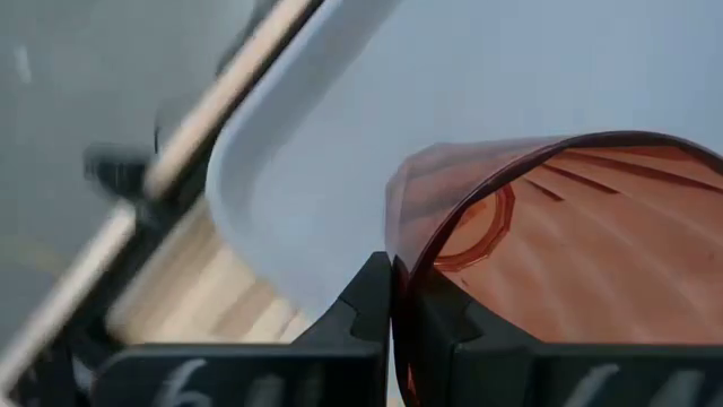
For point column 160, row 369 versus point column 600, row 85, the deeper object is point column 600, row 85.
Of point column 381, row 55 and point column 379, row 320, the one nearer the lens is point column 379, row 320.
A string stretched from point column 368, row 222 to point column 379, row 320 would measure 21 cm.
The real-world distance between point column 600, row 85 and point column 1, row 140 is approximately 100 cm.
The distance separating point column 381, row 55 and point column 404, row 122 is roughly 5 cm.
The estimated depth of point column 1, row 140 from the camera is 72 cm.
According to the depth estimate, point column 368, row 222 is 28 cm from the camera.
